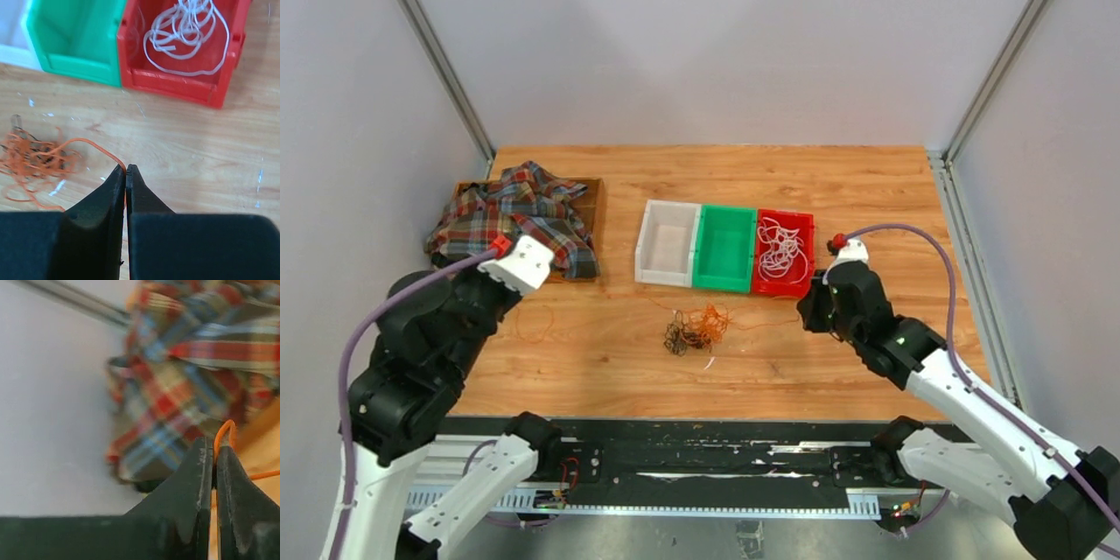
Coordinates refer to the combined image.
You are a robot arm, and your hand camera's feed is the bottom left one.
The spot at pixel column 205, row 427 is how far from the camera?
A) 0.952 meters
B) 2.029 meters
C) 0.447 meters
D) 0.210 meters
C

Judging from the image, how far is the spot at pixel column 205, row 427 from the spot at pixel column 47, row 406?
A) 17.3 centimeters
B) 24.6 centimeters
B

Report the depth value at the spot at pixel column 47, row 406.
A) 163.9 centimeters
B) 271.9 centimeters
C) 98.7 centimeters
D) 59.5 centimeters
D

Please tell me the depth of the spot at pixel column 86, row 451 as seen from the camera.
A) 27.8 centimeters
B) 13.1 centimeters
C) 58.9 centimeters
C

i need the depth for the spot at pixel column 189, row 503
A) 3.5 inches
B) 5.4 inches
A

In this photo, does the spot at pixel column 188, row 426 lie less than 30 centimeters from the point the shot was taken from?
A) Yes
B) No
B

